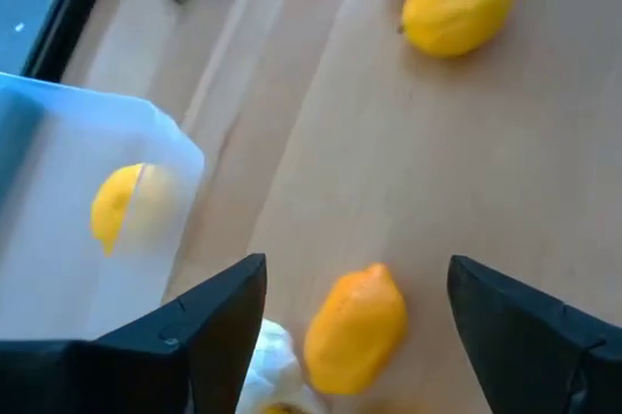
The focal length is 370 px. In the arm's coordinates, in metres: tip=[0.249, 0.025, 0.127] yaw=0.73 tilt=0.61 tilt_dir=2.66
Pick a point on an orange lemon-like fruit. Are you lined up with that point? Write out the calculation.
Orange lemon-like fruit: pixel (354, 329)
Going straight down, the gripper lands at: (388, 283)
Offset right in the image ≈ -0.018 m
Offset up in the image ≈ -0.024 m
Image right, in the arm's axes = (cos(yaw), sin(yaw)) = (cos(0.73), sin(0.73)) = (0.745, 0.667)
Image up, in the arm's axes = (-sin(yaw), cos(yaw)) = (-0.667, 0.745)
Move = offset right · image right + offset up · image up = -0.018 · (0.745, 0.667) + (-0.024) · (-0.667, 0.745) = (0.003, -0.030) m
New position = tip + move = (0.249, 0.025) + (0.003, -0.030) = (0.252, -0.005) m
Distance to move = √(0.003² + (-0.030)²) = 0.030 m
Lined up (within 0.02 m)? 0.030 ≥ 0.02, so no
